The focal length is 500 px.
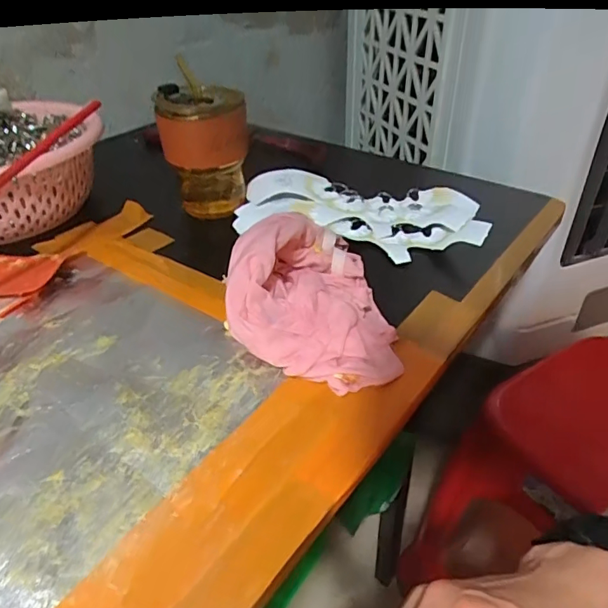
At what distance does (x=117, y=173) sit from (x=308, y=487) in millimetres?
500

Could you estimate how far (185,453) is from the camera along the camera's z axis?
0.933 ft

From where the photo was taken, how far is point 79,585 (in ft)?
0.757

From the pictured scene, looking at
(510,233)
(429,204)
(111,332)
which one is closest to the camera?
(111,332)

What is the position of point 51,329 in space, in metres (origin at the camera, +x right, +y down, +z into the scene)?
(-0.185, 0.019, 0.367)

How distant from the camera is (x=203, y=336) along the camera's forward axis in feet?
1.207

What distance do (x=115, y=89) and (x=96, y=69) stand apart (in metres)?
0.027

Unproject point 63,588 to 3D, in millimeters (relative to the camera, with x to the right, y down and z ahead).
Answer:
(-110, 131, 230)

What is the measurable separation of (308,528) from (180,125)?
1.137 ft

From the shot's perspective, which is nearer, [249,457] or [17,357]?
[249,457]

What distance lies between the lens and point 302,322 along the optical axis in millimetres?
338

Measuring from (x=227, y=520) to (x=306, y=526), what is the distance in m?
0.041

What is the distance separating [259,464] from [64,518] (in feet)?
0.333

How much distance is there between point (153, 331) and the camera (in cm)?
37.1

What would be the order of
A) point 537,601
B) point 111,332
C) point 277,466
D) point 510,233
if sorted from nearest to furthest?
point 537,601 → point 277,466 → point 111,332 → point 510,233

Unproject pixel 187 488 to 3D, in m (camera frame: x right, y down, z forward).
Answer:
(-0.063, 0.099, 0.269)

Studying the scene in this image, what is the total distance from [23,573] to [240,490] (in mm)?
106

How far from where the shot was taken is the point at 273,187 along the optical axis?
498 millimetres

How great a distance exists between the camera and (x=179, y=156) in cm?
46.4

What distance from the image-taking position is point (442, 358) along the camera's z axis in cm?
35.2

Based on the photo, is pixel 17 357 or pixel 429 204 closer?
pixel 17 357

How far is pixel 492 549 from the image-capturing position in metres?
0.879

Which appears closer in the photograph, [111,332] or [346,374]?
[346,374]
